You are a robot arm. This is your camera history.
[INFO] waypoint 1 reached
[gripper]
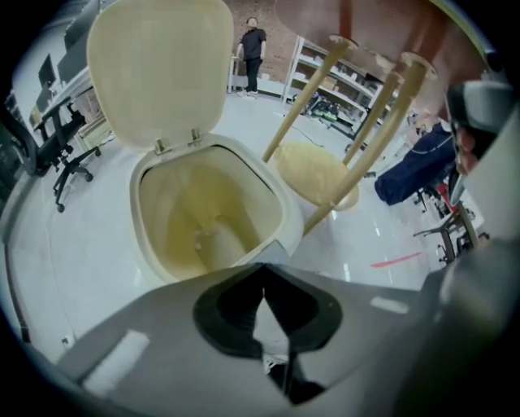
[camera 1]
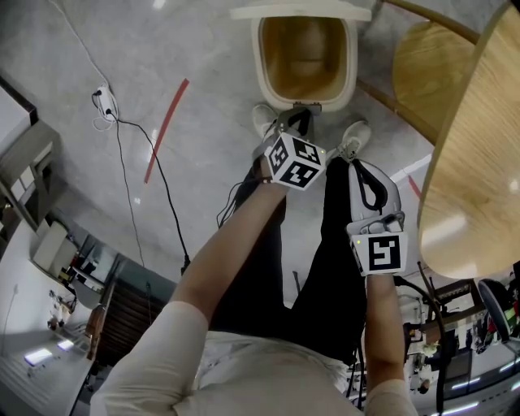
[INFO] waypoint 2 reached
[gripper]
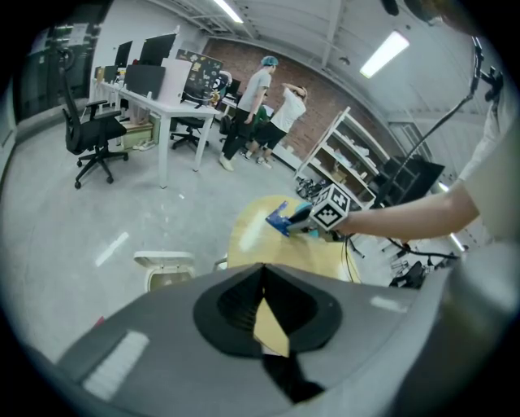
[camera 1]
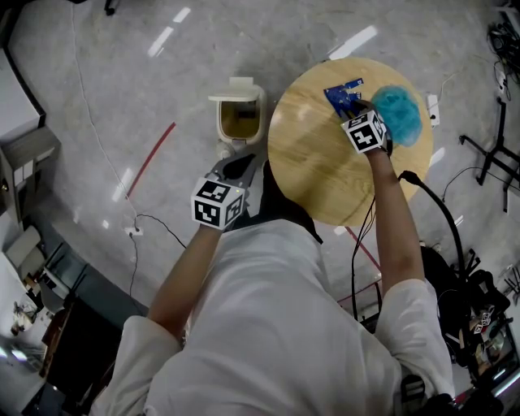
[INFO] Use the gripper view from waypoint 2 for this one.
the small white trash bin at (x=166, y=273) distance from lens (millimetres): 386
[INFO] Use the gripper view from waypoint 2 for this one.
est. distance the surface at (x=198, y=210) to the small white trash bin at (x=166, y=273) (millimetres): 775
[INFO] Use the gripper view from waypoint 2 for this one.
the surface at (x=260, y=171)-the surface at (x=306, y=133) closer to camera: surface at (x=260, y=171)
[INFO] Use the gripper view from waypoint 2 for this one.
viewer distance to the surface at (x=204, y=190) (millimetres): 1303
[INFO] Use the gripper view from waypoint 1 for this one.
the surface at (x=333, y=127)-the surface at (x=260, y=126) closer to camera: surface at (x=260, y=126)
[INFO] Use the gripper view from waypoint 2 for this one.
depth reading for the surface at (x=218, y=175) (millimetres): 1605
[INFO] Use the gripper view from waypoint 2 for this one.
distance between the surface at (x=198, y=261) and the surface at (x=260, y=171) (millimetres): 1909
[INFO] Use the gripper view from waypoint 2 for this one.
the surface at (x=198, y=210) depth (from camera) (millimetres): 1098
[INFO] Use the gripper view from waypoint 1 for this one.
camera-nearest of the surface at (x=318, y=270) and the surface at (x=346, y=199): surface at (x=346, y=199)
